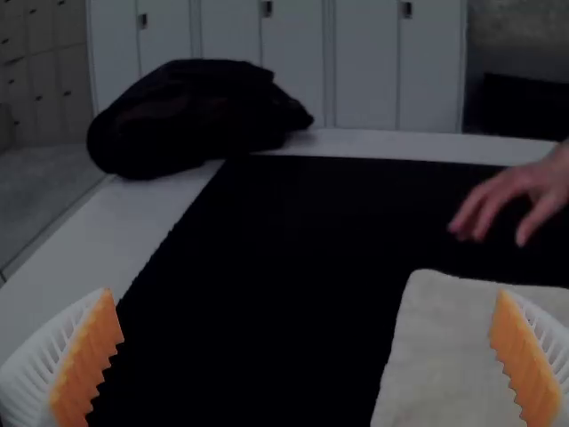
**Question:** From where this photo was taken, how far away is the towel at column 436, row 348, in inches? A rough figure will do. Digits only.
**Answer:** 16

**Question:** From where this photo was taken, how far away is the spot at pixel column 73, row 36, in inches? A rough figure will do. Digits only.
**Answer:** 122

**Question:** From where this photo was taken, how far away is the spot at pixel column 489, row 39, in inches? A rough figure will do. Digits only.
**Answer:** 129

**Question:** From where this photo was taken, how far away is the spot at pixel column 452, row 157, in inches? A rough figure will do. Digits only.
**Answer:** 36

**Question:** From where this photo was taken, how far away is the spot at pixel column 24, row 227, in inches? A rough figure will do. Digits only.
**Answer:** 89

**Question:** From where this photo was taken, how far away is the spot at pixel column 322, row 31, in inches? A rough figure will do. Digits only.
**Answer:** 121

